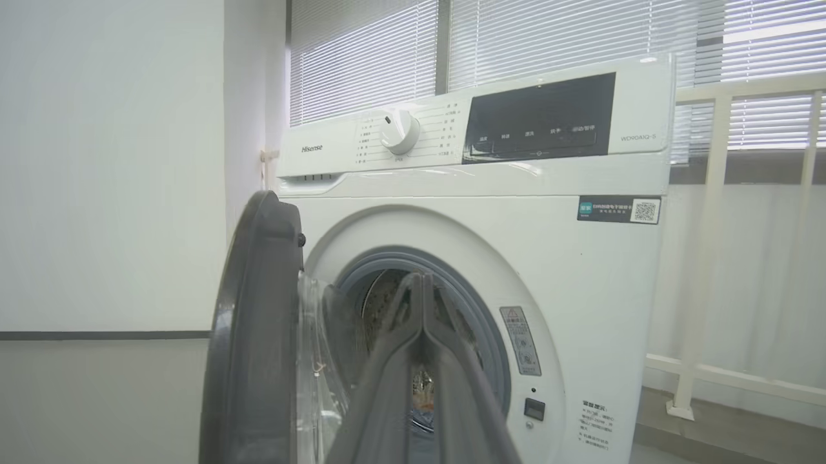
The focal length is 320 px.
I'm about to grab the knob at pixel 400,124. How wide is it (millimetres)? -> Best guess: 51mm.
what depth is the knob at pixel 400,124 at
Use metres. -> Somewhere near 0.392m.
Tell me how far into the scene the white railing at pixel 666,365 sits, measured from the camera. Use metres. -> Roughly 0.852m from the viewpoint.
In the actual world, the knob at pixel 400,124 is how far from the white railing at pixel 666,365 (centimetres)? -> Around 100.4cm.
